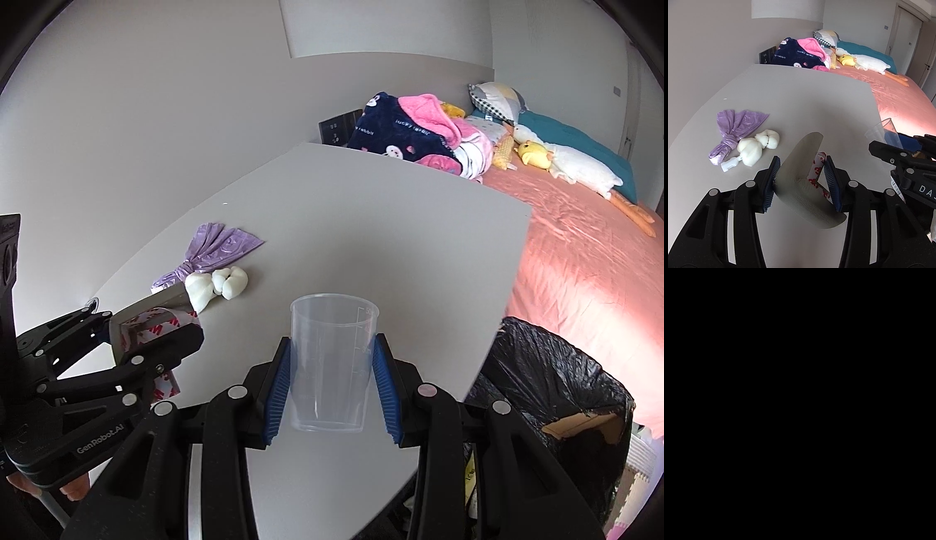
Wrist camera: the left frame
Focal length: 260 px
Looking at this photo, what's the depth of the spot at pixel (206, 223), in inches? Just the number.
14.5

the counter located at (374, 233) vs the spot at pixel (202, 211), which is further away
spot at pixel (202, 211)

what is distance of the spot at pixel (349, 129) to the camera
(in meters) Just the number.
0.605

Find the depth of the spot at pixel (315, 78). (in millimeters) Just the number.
455

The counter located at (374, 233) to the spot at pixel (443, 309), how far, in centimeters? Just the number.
12.4

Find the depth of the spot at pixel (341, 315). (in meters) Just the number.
0.107

